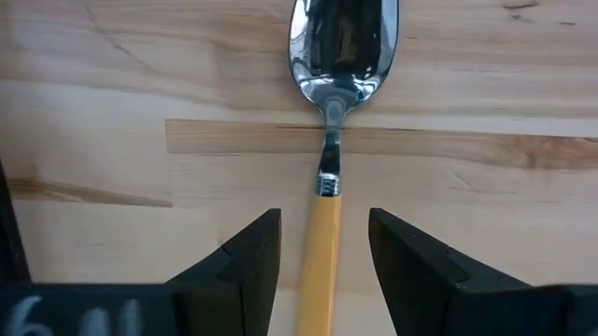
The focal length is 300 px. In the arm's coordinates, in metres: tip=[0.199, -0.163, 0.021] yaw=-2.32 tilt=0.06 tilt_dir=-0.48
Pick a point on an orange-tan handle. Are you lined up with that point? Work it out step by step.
Orange-tan handle: pixel (324, 233)
Going straight down, the gripper lands at: (324, 194)
Error right in the picture ≈ 0.001 m
Error up in the picture ≈ -0.020 m
Picture right, in the arm's axes = (cos(yaw), sin(yaw)) = (cos(-2.32), sin(-2.32)) = (-0.681, -0.732)
Picture up, in the arm's axes = (-sin(yaw), cos(yaw)) = (0.732, -0.681)
Move = error right × picture right + error up × picture up = 0.001 × (-0.681, -0.732) + (-0.020) × (0.732, -0.681) = (-0.015, 0.013) m
New position = tip + move = (0.199, -0.163) + (-0.015, 0.013) = (0.184, -0.150) m
Distance to move = √((-0.015)² + 0.013²) = 0.01985 m
Lined up (within 0.02 m)? 0.01985 < 0.02, so yes
